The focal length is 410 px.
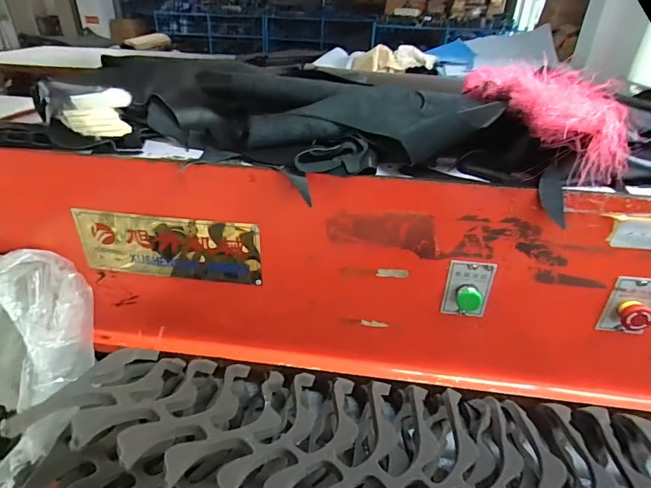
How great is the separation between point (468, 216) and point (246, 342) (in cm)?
39.5

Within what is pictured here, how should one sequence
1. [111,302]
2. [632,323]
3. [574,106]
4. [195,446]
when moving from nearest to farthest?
1. [574,106]
2. [195,446]
3. [632,323]
4. [111,302]

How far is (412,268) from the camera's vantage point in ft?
1.865

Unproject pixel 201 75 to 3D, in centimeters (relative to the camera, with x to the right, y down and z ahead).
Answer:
(-18.6, -25.2, 61.4)

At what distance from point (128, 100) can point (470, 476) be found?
686mm

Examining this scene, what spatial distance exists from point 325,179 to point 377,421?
0.328 metres

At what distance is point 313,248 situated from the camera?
22.47 inches

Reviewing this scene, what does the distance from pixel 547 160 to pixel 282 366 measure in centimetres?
48.5

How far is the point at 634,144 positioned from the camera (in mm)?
577

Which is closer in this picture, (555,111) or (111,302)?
(555,111)

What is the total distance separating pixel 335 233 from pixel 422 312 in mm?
195

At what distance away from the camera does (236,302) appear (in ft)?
2.110

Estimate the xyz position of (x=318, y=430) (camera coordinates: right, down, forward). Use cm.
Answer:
(-1.0, 26.7, 58.7)

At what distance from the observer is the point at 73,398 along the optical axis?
47.9 cm

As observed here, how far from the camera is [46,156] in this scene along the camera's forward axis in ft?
1.847

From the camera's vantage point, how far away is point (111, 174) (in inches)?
22.41

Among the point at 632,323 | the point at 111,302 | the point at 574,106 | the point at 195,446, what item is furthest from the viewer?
the point at 111,302

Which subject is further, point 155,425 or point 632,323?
point 632,323

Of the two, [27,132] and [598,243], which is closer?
[598,243]

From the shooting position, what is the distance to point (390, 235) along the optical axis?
1.785 ft

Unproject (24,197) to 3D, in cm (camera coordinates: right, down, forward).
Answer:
(-43.7, -6.8, 59.5)

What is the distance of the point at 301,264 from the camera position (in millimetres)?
590

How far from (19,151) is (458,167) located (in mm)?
590
